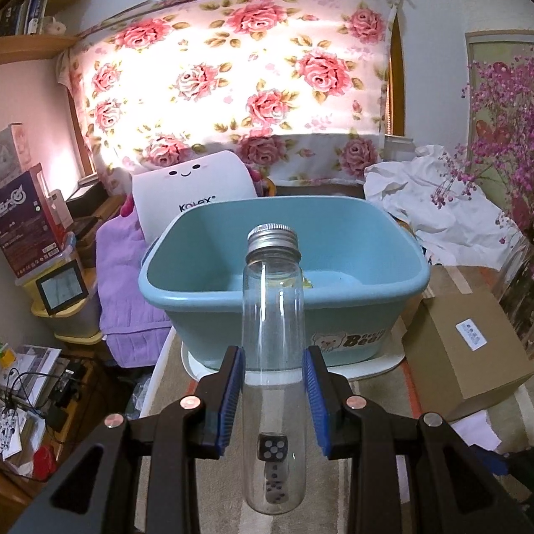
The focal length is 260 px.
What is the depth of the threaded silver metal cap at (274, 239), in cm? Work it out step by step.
Actual size: about 2.6 cm
Endpoints: (247, 239), (297, 240)
Size in pixels = sqrt((297 - 247)^2 + (240 - 239)^2) = 50 px
Distance from the camera = focal length * actual size / size in pixels = 260 * 2.6 / 50 = 13.5 cm
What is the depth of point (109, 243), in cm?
75.1
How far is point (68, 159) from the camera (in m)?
0.858
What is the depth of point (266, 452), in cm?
9.8
